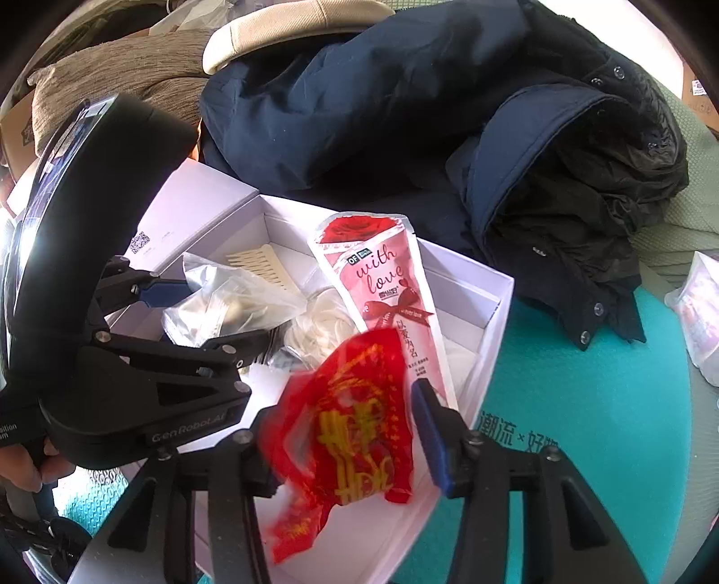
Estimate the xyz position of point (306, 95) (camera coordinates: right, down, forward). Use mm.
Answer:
(-35, -151, 148)

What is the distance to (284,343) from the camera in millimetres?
163

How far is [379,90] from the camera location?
13.0 centimetres

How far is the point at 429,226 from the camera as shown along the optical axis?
193 millimetres

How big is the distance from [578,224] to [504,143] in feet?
0.364

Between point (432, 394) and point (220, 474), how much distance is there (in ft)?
0.269

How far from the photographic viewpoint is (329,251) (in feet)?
0.574

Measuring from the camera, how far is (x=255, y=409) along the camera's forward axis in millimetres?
164

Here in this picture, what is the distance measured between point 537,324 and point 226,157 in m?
0.316

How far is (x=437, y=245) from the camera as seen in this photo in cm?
17.0

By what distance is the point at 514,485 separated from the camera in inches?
2.46

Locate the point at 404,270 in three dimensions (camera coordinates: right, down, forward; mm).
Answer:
(28, -24, 162)

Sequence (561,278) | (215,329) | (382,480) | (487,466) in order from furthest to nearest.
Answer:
(561,278)
(215,329)
(382,480)
(487,466)

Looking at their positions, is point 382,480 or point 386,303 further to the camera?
point 386,303

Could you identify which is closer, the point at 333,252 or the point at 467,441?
the point at 467,441

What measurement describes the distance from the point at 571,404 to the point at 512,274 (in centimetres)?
11.5

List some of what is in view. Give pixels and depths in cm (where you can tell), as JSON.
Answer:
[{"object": "red packet", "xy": [355, 431], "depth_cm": 9.8}, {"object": "dark blue jacket", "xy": [360, 99], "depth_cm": 13.4}, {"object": "teal mat", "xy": [584, 427]}]

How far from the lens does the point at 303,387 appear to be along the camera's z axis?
0.322 ft
